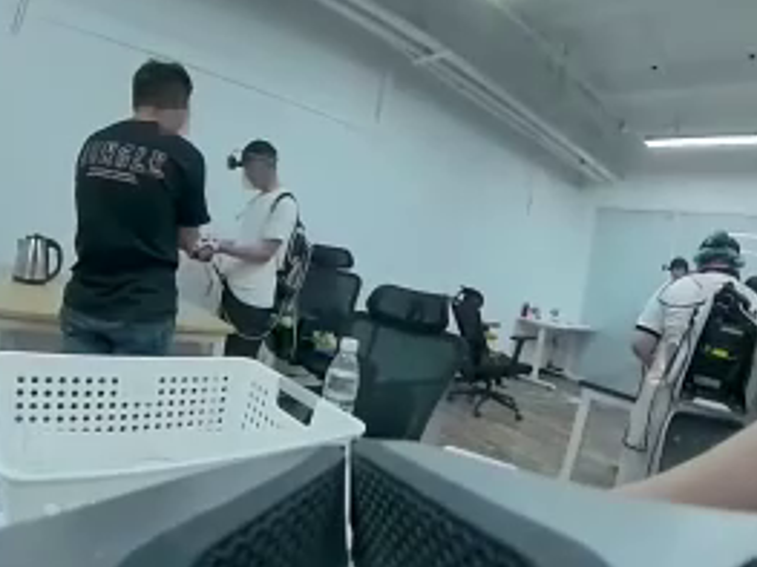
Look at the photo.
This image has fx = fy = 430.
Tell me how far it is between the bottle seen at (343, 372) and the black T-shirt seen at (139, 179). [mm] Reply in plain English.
Around 876 millimeters, point to point.
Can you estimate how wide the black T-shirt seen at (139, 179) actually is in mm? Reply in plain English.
Roughly 390 millimeters.
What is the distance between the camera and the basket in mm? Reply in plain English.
About 460 millimeters from the camera.
